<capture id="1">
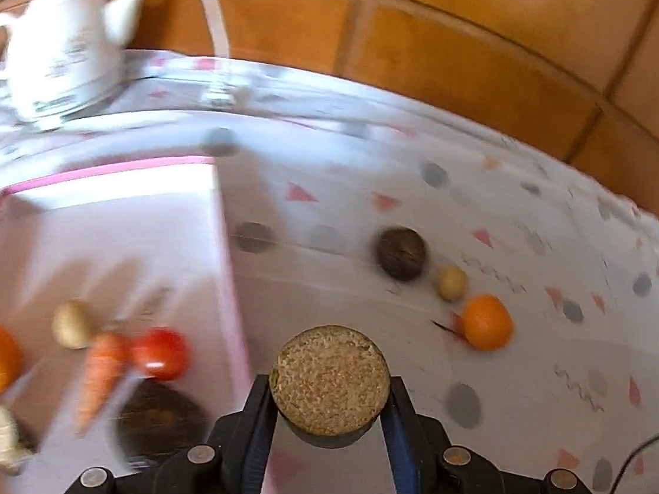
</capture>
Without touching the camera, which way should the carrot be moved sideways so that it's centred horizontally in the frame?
Right.
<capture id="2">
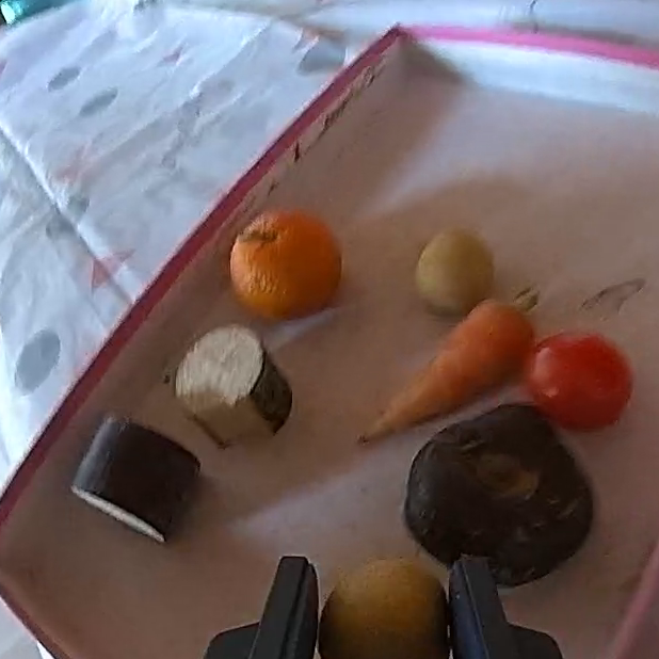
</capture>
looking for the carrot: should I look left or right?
Right.
